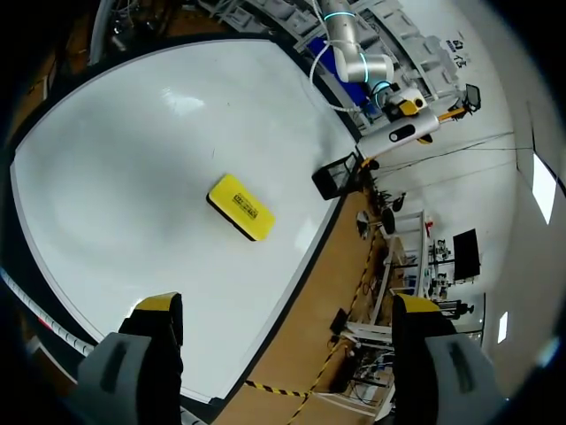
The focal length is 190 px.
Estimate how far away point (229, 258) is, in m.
0.268
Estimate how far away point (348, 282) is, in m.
1.800
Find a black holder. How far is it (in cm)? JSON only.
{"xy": [340, 175], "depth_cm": 39.5}
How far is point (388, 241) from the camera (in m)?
2.686
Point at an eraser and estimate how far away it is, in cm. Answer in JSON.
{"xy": [240, 206], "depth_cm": 27.1}
